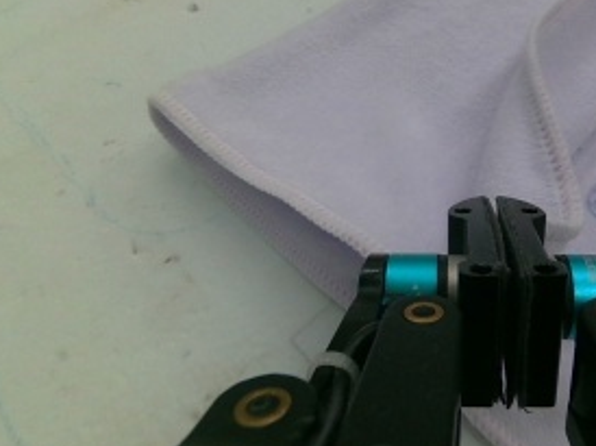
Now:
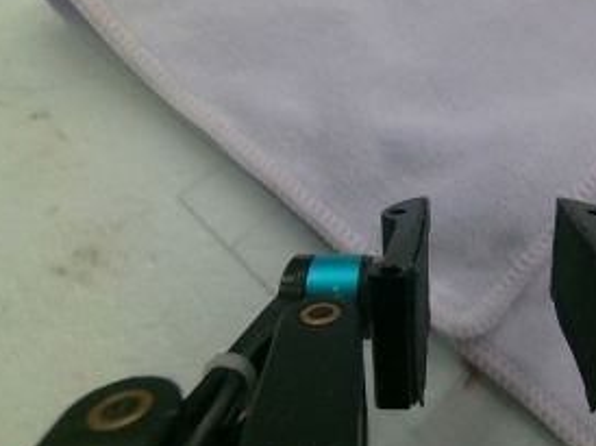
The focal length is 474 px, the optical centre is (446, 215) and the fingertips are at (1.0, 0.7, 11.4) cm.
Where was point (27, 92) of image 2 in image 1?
[160, 236]
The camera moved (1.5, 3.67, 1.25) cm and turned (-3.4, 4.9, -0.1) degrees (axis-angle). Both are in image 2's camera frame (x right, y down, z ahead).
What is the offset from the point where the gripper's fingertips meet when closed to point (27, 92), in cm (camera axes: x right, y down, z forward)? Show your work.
In image 1: (160, 236)
Lens distortion: small
Corrected for the turn = (160, 236) rotated by (3.4, -4.9, 0.1) degrees = (102, 208)
Parallax in y = 208 - 92 = 116 px
Pixels from centre = 208 - 215 = -7 px
Depth = (focal length * move down - pixels from centre * move ahead) / parallax = (474 * 3.67 - (-7) * 1.25) / 116 = (1739.58 - (-8.75)) / 116 = 1748.33 / 116 = 15.1 cm
Right of the camera ~ -13.5 cm
Down from the camera ~ -4.0 cm
Offset = (right, down, depth) - fingertips = (-13.5, -4.0, 15.1) - (1.0, 0.7, 11.4) = (-14.5, -4.7, 3.7) cm
Between the fingers? no
